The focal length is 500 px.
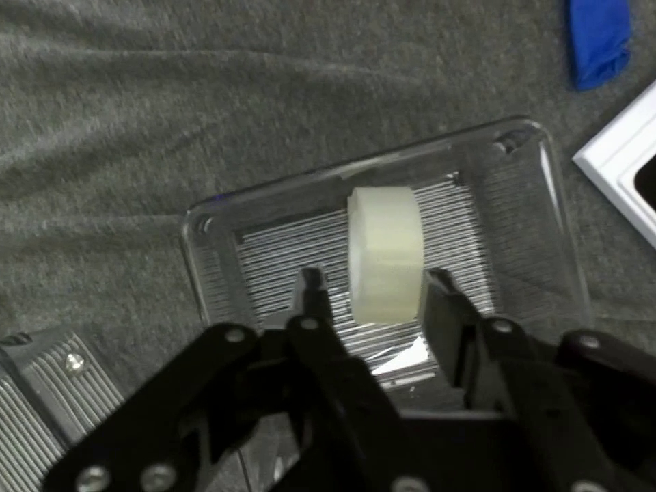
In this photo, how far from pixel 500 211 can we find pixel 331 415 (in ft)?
0.543

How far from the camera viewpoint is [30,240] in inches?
8.64

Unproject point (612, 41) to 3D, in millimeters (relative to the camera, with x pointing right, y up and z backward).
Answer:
(119, 86, -221)

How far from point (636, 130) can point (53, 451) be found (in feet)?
0.965

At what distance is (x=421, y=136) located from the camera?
0.227 metres

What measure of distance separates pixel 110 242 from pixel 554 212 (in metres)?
0.200

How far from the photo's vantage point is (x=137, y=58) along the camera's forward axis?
215 millimetres

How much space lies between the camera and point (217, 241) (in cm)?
22.3

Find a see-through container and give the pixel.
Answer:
(282, 267)

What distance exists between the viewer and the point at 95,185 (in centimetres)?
21.9

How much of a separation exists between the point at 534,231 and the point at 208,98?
15.7 cm

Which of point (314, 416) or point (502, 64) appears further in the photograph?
point (502, 64)

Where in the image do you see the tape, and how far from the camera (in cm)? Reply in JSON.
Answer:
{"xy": [386, 253], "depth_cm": 17.7}

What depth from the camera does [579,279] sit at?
23.3 centimetres

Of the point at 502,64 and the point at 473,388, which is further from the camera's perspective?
the point at 502,64

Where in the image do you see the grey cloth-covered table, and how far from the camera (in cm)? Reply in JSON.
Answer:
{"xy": [57, 122], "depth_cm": 21.7}

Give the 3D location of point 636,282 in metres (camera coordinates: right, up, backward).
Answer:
(0.138, -0.016, -0.236)

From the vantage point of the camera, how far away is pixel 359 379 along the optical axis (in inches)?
3.89

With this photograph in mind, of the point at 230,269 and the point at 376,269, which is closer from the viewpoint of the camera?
the point at 376,269

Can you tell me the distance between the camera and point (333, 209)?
226 mm
